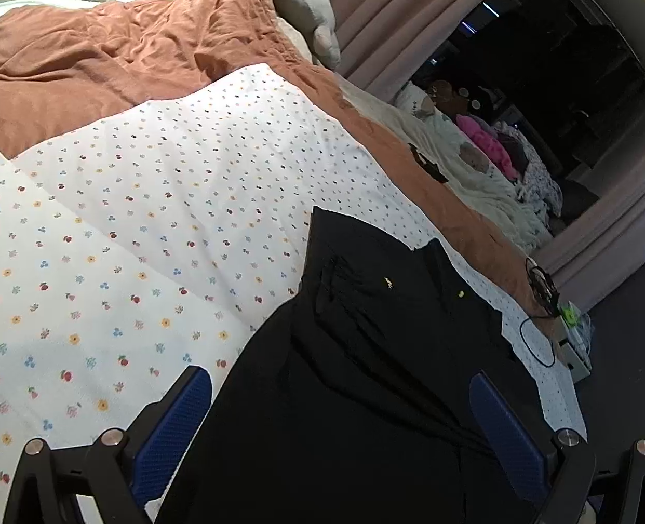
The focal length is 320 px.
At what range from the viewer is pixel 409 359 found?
33.5cm

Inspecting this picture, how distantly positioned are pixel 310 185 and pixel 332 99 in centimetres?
25.5

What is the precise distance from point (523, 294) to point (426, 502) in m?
0.688

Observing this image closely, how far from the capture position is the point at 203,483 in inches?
5.73

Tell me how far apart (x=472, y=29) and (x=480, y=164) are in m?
0.943

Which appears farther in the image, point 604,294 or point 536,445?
point 604,294

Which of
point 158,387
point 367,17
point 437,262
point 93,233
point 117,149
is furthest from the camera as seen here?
point 367,17

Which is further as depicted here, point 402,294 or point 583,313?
point 583,313

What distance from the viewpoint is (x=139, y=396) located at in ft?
0.541

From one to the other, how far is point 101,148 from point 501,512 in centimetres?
62.5

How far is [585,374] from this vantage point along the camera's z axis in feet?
4.094

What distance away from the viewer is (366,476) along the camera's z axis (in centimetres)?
21.0

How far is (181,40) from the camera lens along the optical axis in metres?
0.473

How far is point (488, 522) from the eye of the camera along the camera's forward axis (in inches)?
9.00

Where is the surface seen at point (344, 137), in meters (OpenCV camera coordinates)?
(0.040, -0.245, 0.593)

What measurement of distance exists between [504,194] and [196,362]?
125.0 centimetres

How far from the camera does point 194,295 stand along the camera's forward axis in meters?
0.246

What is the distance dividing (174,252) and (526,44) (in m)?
2.149

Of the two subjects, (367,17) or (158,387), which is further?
(367,17)

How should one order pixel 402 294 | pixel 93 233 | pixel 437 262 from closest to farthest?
pixel 93 233 < pixel 402 294 < pixel 437 262

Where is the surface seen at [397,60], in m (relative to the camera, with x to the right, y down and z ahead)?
(0.305, -0.860, 1.132)

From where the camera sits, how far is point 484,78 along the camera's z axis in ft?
4.950

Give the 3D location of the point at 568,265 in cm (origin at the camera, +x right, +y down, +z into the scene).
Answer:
(134.3, 0.0, 137.0)
